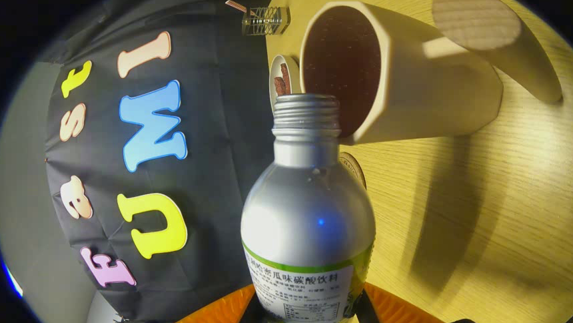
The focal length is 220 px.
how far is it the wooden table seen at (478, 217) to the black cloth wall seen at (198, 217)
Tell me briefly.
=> approx 0.835 m
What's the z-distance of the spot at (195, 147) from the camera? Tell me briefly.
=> Roughly 0.758 m.
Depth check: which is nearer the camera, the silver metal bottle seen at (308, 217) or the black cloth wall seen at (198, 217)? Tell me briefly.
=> Going with the silver metal bottle.
